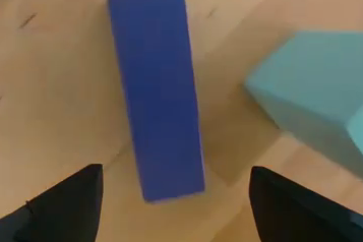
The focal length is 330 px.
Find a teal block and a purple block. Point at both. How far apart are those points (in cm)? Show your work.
Teal block: pixel (357, 111), depth: about 8.3 cm
Purple block: pixel (157, 91), depth: about 12.1 cm
Gap in the image plane: about 5.1 cm
Depth gap = 12.1 - 8.3 = 3.8 cm
Total distance = sqrt(gap in the image plane^2 + depth gap^2) = sqrt(5.1^2 + 3.8^2) = 6.4 cm
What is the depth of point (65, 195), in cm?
8.0
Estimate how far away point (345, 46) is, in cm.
10.4
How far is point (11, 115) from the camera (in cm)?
12.4
